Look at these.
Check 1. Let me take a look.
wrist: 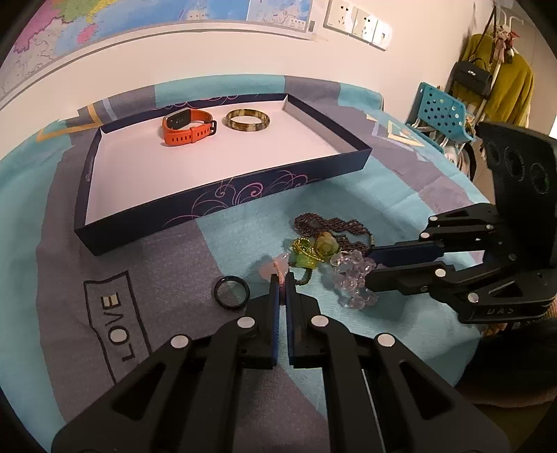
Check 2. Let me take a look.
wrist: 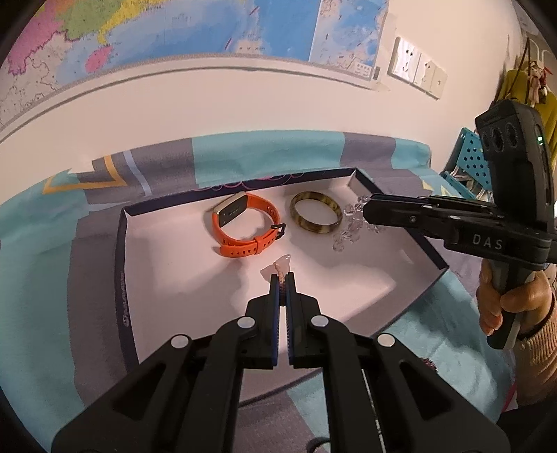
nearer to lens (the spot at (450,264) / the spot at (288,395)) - The spot at (288,395).
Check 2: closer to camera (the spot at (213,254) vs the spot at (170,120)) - The spot at (213,254).
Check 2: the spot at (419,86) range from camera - 33.4 cm.
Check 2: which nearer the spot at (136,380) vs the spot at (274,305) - The spot at (136,380).
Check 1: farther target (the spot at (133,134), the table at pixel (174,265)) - The spot at (133,134).
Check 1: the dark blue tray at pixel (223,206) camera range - 16.6 cm.
